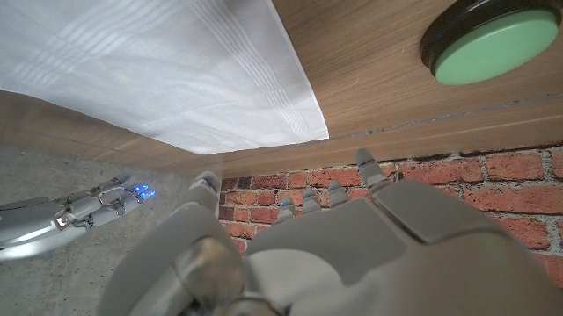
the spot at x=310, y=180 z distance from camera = 754 millimeters
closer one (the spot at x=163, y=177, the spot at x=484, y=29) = the spot at x=484, y=29
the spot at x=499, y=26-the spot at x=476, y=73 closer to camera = the spot at x=499, y=26
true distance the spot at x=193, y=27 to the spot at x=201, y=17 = 15 millimeters
